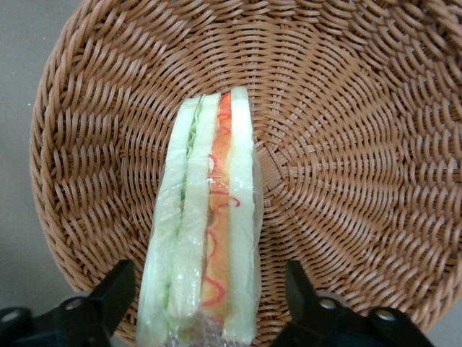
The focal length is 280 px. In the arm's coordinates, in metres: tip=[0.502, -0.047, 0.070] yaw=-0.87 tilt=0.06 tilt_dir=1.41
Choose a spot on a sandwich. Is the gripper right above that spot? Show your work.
Sandwich: pixel (208, 245)
Spot straight below the gripper: (212, 267)
Error right in the picture ≈ 0.003 m
Error up in the picture ≈ 0.026 m
Picture right, in the arm's axes = (cos(yaw), sin(yaw)) = (cos(-0.87), sin(-0.87)) = (0.645, -0.764)
Picture up, in the arm's axes = (-sin(yaw), cos(yaw)) = (0.764, 0.645)
Move = error right × picture right + error up × picture up = 0.003 × (0.645, -0.764) + 0.026 × (0.764, 0.645) = (0.022, 0.014) m
Target = tip + move = (0.502, -0.047) + (0.022, 0.014) = (0.524, -0.033) m
Length of the move = √(0.022² + 0.014²) = 0.026 m
Lined up (within 0.02 m)? 0.026 ≥ 0.02, so no
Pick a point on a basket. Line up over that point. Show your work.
Basket: pixel (346, 144)
Spot straight below the gripper: (212, 267)
Error right in the picture ≈ 0.094 m
Error up in the picture ≈ 0.070 m
Picture right, in the arm's axes = (cos(yaw), sin(yaw)) = (cos(-0.87), sin(-0.87)) = (0.645, -0.764)
Picture up, in the arm's axes = (-sin(yaw), cos(yaw)) = (0.764, 0.645)
Move = error right × picture right + error up × picture up = 0.094 × (0.645, -0.764) + 0.070 × (0.764, 0.645) = (0.114, -0.027) m
Target = tip + move = (0.502, -0.047) + (0.114, -0.027) = (0.616, -0.074) m
Length of the move = √(0.114² + (-0.027)²) = 0.117 m
Already lined up (within 0.02 m)? 0.117 ≥ 0.02, so no
